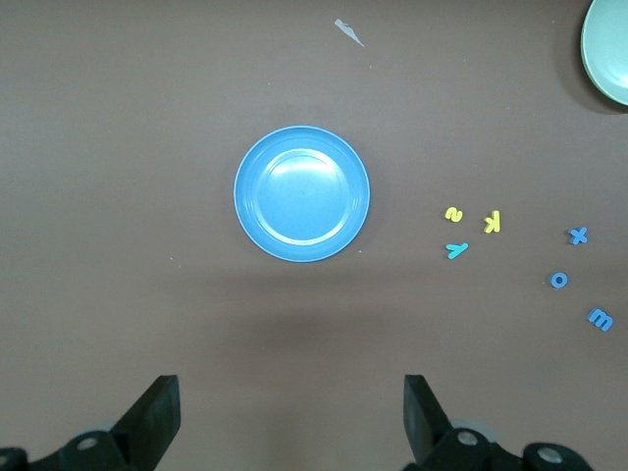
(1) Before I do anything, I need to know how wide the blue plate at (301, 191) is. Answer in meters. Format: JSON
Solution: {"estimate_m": 0.196}
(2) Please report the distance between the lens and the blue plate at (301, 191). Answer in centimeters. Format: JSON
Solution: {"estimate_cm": 56.5}
